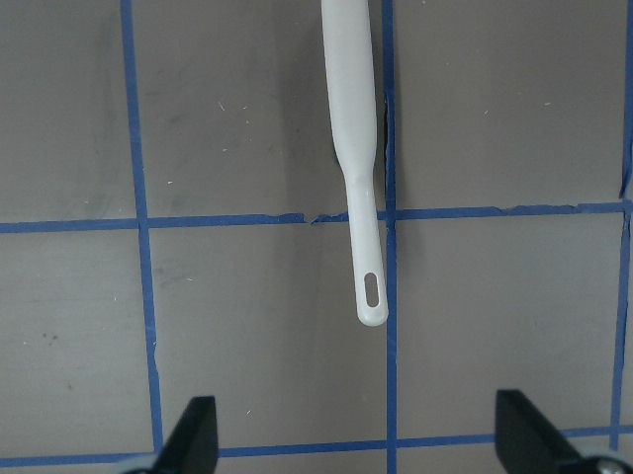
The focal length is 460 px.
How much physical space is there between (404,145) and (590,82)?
187 mm

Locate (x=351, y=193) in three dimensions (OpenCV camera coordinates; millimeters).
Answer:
(28, -38, 381)

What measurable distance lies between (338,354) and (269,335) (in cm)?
7.2

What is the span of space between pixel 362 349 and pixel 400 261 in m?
0.096

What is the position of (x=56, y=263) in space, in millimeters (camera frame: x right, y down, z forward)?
(-248, 23, 436)

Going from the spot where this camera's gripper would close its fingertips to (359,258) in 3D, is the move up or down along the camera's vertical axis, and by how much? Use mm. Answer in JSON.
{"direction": "up", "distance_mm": 42}

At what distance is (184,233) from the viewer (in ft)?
1.435

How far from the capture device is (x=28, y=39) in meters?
0.408

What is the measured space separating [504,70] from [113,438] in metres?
0.525

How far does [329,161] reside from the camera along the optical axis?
43.4 centimetres

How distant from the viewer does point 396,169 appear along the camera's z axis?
1.435 feet

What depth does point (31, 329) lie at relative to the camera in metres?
0.444

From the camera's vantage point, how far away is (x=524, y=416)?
0.126 metres

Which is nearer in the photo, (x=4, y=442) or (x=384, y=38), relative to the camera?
(x=384, y=38)

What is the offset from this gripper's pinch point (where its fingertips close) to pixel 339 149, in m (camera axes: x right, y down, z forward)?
(0.006, -0.132, 0.224)

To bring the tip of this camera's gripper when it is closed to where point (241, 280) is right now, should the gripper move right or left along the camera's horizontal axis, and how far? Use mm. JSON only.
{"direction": "left", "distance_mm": 86}

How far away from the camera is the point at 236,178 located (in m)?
0.432

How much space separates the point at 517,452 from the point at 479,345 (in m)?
0.355

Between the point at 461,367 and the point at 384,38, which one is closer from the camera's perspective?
the point at 384,38

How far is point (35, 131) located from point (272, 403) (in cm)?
34.3

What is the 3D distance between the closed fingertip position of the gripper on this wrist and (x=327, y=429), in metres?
0.339

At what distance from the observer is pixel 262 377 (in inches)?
18.10

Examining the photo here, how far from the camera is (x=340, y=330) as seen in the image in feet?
1.498

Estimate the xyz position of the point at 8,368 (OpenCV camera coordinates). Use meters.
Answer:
(-0.303, 0.128, 0.448)

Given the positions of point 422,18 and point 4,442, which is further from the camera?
point 4,442
